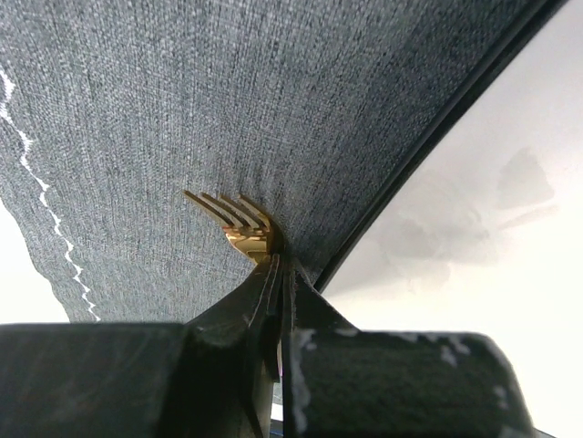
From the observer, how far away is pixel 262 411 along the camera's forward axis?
81 mm

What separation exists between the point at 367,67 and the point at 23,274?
0.731 feet

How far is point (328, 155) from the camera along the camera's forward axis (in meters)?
0.104

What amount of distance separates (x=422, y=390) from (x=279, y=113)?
80mm

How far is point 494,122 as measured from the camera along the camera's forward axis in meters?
0.081

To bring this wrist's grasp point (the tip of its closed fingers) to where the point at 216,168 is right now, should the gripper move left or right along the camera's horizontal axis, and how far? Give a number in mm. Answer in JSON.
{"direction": "left", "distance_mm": 21}

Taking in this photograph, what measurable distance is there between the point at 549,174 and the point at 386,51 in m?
0.053

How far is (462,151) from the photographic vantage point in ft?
0.291

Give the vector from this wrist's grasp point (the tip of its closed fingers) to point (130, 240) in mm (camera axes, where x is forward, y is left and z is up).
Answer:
(8, 68, 8)

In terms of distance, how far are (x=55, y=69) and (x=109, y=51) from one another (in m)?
0.019

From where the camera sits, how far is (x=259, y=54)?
83 mm

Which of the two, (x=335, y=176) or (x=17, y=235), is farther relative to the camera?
(x=17, y=235)

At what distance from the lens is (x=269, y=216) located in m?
0.129

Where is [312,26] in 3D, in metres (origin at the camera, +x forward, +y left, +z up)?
(0.076, -0.004, 0.042)

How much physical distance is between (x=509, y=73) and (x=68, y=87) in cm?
11.2

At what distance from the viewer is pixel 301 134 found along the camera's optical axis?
0.100 meters

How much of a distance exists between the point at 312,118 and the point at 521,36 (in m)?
0.048

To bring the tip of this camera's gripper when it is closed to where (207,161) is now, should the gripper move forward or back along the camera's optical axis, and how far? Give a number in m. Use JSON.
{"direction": "back", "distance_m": 0.036}

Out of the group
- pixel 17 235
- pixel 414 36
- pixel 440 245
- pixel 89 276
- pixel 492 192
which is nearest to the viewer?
pixel 414 36

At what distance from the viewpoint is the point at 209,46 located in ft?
0.273

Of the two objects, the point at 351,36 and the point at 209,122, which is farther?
the point at 209,122

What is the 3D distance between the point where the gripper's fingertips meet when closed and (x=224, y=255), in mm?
27

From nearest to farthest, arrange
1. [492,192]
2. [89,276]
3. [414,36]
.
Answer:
[414,36], [492,192], [89,276]

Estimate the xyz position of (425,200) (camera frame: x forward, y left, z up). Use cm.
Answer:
(10.4, -3.8, 0.7)

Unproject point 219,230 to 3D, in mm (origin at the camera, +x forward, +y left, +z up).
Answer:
(142, 30, -3)

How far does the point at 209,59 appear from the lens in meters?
0.086
